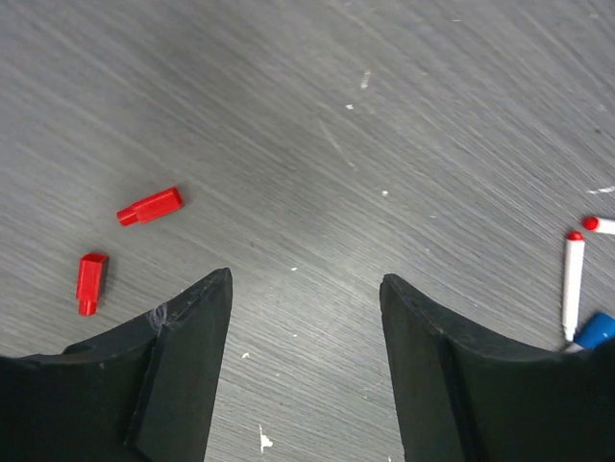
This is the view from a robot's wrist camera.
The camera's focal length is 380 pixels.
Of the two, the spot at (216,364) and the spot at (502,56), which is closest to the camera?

The spot at (216,364) sits closer.

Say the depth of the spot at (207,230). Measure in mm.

It's roughly 220 mm from the lens.

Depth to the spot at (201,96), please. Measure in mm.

Depth: 203 mm.

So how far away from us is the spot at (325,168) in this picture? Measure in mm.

It's roughly 223 mm from the lens.

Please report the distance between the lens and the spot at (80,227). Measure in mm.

About 208 mm.

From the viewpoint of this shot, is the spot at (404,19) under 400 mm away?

yes

